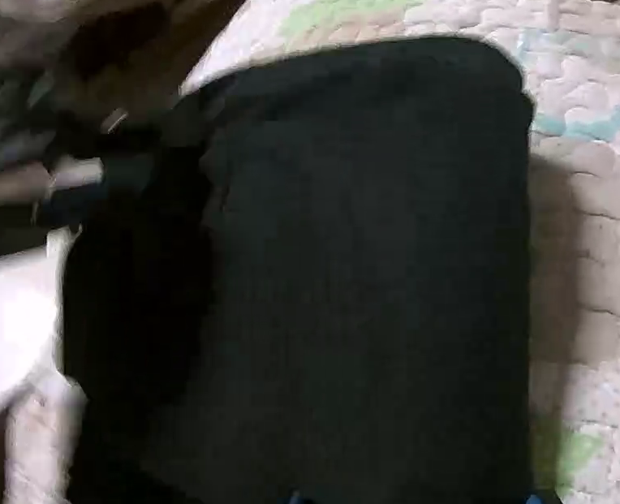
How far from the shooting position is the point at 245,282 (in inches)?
6.39

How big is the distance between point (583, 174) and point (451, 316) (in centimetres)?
11.2

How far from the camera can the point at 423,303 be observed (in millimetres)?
132

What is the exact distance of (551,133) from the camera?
0.207 m

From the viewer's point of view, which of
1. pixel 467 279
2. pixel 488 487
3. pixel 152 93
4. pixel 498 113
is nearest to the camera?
pixel 488 487

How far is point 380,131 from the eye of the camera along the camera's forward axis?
16.3cm

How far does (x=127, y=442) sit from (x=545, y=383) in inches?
5.78

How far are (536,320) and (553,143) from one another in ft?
0.299

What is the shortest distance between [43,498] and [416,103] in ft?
0.809

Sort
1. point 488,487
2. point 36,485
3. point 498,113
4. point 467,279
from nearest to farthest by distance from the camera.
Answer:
1. point 488,487
2. point 467,279
3. point 498,113
4. point 36,485

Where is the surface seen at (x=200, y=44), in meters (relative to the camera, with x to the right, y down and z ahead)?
(-0.291, -0.528, 1.163)

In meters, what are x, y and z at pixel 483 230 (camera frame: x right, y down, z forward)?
(0.049, -0.007, 0.137)

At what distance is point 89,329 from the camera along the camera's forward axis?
0.573 ft

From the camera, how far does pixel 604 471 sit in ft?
0.405

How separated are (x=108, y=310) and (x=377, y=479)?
0.377ft

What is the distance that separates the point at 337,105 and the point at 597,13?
195 millimetres

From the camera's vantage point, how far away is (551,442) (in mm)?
136

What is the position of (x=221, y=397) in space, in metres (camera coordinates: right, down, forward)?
(-0.029, 0.044, 0.151)

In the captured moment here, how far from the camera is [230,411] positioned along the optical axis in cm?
14.7

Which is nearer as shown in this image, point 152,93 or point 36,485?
point 36,485

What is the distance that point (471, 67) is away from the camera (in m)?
0.161

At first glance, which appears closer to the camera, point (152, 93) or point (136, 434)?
point (136, 434)

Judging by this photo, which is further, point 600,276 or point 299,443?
point 600,276
